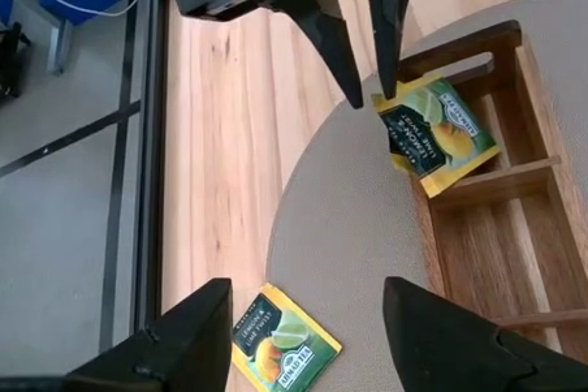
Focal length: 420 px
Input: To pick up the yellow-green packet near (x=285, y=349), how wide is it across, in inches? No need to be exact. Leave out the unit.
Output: 3
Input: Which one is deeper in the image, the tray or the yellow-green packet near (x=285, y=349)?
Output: yellow-green packet
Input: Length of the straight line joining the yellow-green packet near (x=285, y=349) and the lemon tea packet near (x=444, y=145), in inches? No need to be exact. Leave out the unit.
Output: 7
